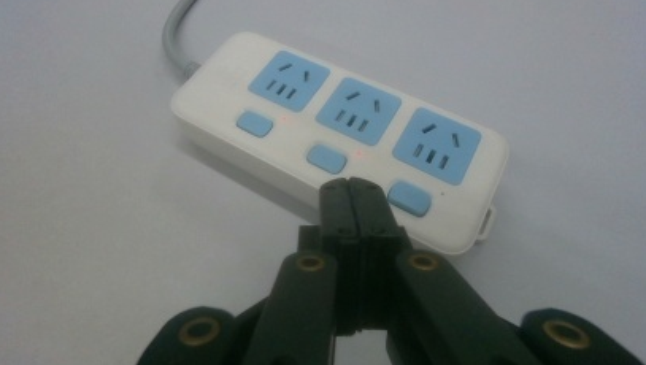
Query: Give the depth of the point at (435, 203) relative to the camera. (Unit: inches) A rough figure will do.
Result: 6
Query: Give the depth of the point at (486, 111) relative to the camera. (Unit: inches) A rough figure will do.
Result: 8
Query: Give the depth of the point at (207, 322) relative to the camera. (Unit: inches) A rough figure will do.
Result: 2
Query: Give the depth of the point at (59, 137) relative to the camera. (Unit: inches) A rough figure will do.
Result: 8
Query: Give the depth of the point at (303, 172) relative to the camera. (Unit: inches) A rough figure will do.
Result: 6
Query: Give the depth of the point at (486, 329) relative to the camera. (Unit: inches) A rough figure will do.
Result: 2
